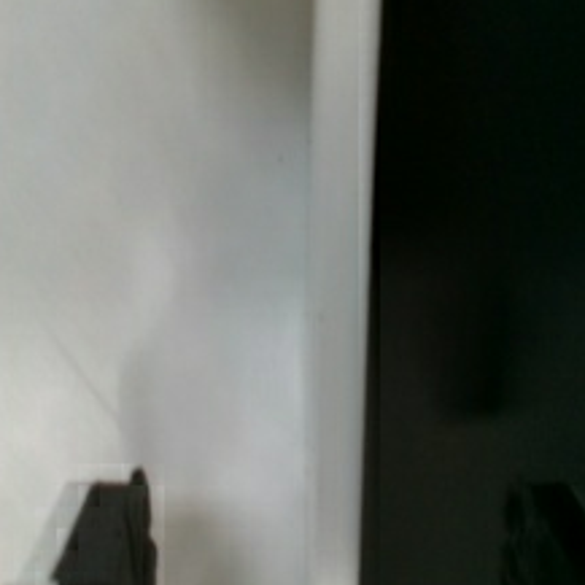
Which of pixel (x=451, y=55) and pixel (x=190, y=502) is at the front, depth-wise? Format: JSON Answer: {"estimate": "pixel (x=451, y=55)"}
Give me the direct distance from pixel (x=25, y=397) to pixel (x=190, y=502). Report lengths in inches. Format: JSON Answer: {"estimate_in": 1.5}
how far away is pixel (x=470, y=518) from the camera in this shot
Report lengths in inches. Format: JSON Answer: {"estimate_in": 3.6}
